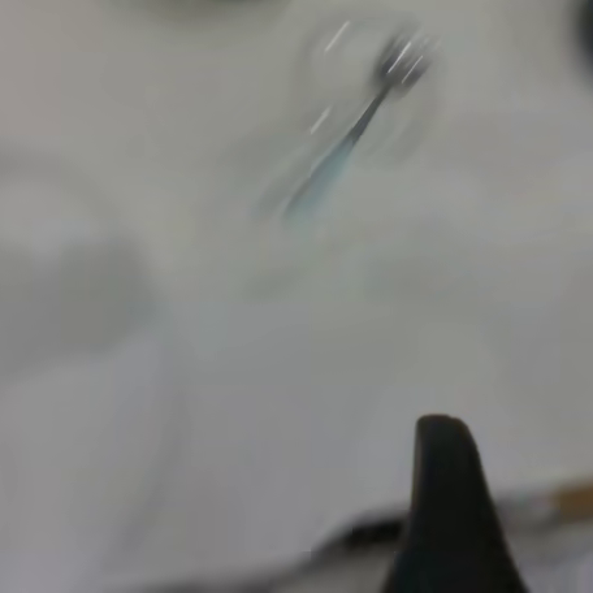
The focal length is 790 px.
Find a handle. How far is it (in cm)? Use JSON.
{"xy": [303, 202], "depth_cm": 46.2}
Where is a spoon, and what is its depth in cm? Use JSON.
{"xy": [405, 60], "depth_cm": 48.1}
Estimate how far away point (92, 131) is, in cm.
41.5
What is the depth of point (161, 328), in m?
0.44
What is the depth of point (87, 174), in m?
0.41
